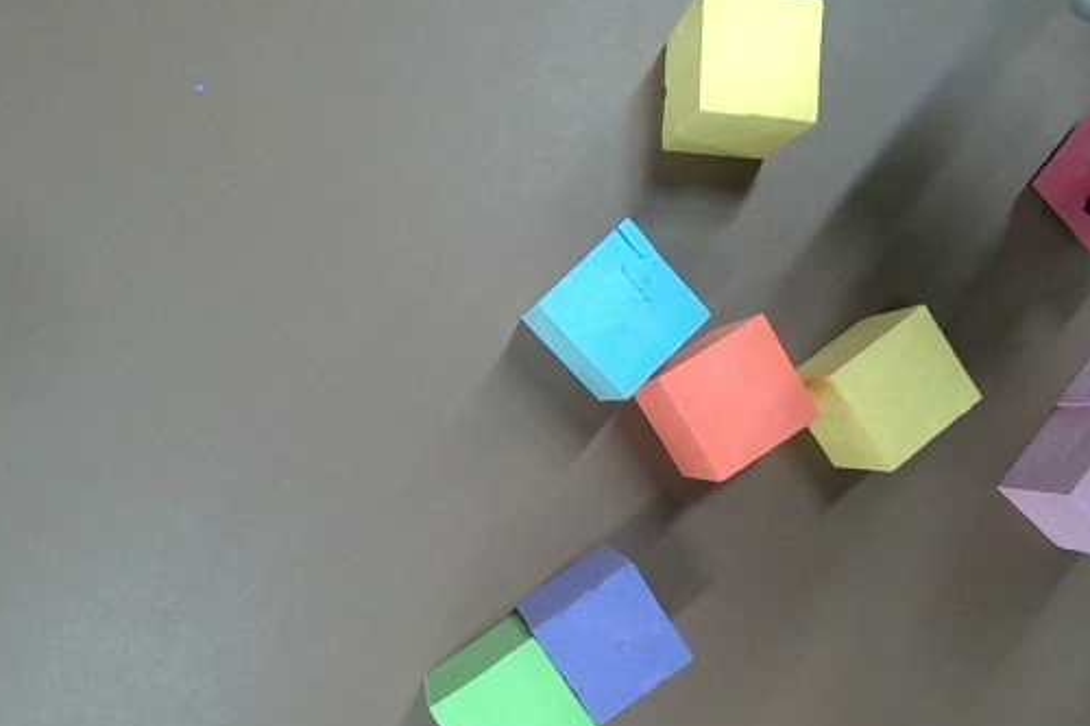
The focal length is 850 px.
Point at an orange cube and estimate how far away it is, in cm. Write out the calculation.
Location: (727, 402)
Endpoints: (663, 441), (787, 360)
Span in the image = √((787 - 663)² + (441 - 360)²) = 148 px
True span ≈ 7.5 cm
Distance = focal length × true span / span in the image = 850 × 7.5 / 148 = 43.1 cm
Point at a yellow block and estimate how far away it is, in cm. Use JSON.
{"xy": [746, 44], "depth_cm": 39.4}
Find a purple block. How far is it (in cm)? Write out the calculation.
Location: (596, 615)
Endpoints: (564, 572), (648, 691)
Span in the image = √((648 - 564)² + (691 - 572)²) = 146 px
True span ≈ 7.5 cm
Distance = focal length × true span / span in the image = 850 × 7.5 / 146 = 43.7 cm
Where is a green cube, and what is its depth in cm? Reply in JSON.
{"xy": [498, 696], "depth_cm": 39.8}
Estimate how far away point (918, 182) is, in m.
0.482
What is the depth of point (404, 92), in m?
0.427
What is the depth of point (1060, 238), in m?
0.501
